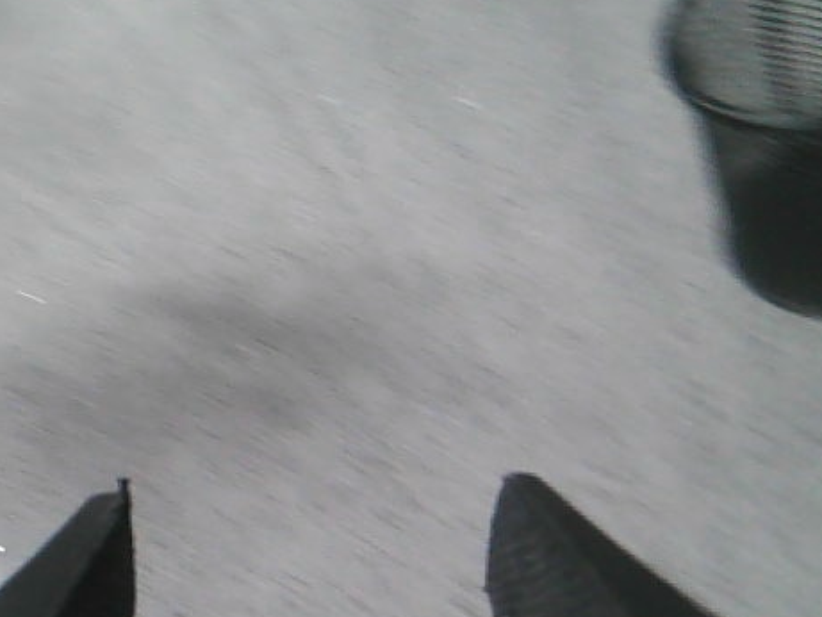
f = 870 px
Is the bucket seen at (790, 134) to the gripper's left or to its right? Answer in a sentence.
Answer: To bring the tool in line with the bucket seen at (790, 134), nudge it right.
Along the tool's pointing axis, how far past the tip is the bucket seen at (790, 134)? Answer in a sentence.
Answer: The gripper's remaining advance to be level with the bucket seen at (790, 134) is 5.8 inches.
